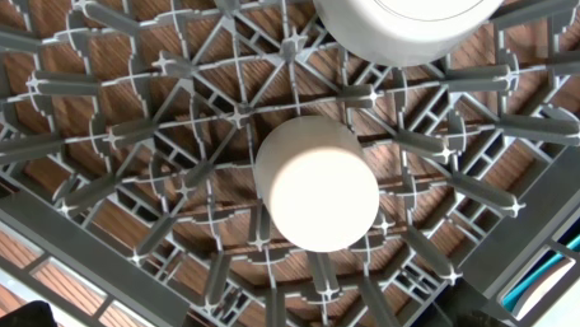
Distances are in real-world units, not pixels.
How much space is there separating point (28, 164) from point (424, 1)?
309 millimetres

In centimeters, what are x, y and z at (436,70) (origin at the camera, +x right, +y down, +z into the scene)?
(10.4, -6.6, 30.6)

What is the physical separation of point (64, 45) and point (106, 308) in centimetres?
19.6

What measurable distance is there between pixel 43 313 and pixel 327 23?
22.9 centimetres

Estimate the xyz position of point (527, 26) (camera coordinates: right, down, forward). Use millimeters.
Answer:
(168, -97, 311)

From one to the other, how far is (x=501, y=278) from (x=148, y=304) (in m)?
0.251

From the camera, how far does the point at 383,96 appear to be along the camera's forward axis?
12.35 inches

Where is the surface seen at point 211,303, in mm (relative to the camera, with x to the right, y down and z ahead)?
(-49, 87, 250)

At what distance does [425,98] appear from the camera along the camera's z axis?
1.033 ft

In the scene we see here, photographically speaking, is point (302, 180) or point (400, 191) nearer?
point (302, 180)

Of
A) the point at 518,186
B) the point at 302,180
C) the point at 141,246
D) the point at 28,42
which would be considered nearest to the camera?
the point at 302,180

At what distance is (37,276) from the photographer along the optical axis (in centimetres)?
26.6

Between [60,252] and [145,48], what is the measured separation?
161 millimetres

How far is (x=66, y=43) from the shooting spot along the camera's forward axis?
29.9 cm

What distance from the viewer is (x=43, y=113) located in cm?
29.7

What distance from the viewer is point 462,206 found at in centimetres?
33.5

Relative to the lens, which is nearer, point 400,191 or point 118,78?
point 118,78

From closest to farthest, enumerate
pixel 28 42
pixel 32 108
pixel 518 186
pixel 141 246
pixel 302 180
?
pixel 302 180, pixel 141 246, pixel 28 42, pixel 32 108, pixel 518 186

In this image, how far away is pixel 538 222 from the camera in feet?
0.969

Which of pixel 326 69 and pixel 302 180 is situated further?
pixel 326 69

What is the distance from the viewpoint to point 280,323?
288mm

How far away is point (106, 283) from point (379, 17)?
24.8 cm

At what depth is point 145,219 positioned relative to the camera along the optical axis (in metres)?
0.319
